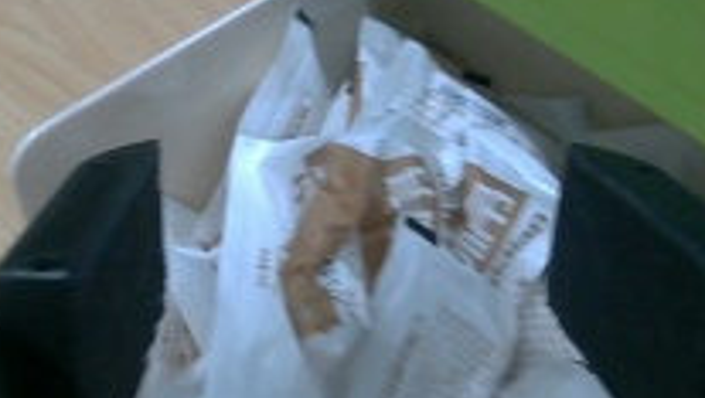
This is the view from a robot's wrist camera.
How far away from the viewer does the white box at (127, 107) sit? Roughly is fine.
About 152 millimeters.
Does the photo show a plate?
No.
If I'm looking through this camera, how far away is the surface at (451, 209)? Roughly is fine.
About 171 millimeters.
